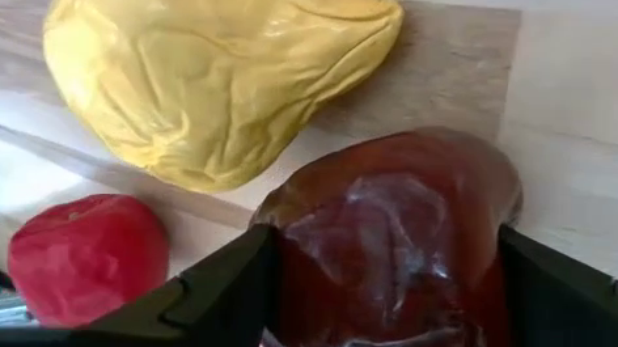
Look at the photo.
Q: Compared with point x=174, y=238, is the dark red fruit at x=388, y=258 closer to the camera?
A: yes
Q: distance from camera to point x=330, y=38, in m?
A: 0.111 m
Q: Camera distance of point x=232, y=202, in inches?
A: 7.6 in
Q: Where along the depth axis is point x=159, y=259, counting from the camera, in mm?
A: 215 mm
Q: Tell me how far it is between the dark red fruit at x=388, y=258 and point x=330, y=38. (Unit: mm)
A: 59 mm
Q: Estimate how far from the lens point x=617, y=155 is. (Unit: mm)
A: 107 mm
